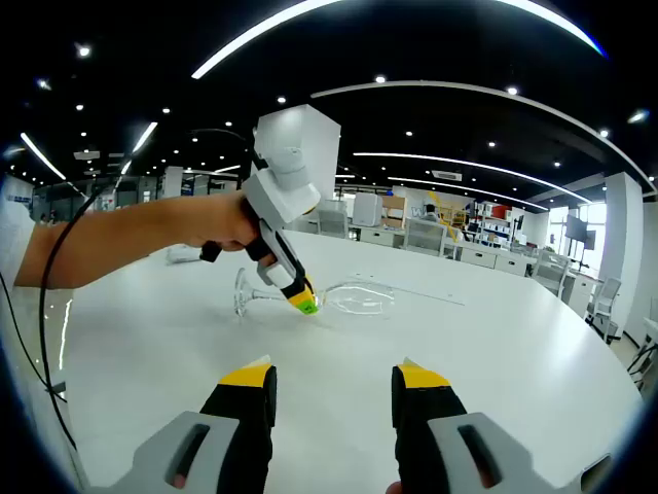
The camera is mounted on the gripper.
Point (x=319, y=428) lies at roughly 128 mm from the camera.
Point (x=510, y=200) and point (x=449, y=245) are 4924 mm apart.
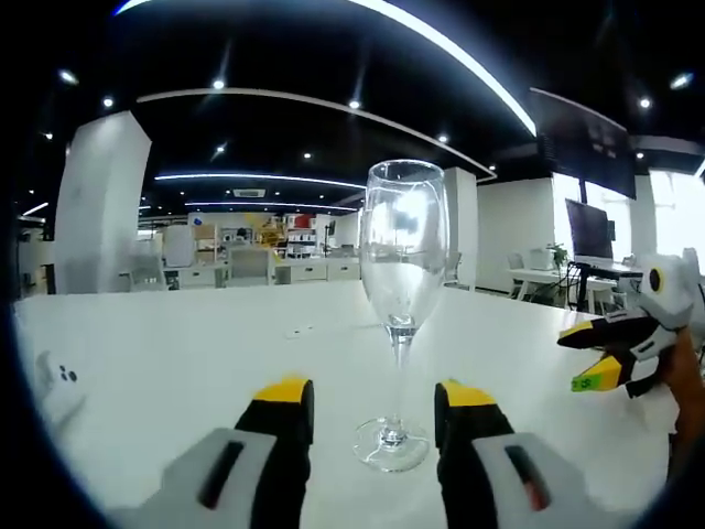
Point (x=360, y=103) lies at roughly 2460 mm from the camera.
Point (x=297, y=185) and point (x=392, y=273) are 5632 mm apart.
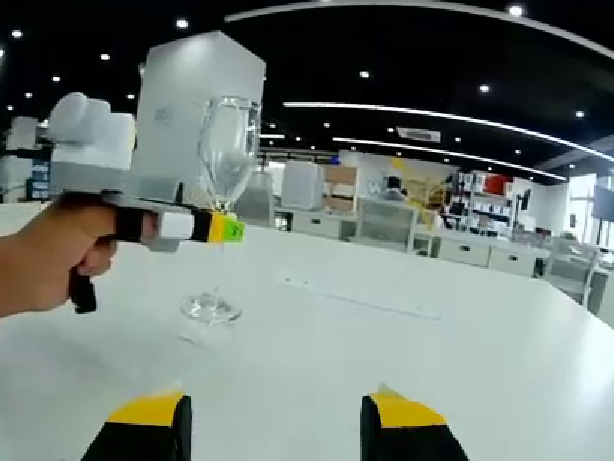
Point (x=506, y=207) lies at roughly 5272 mm from the camera.
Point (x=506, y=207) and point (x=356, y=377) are 6340 mm apart.
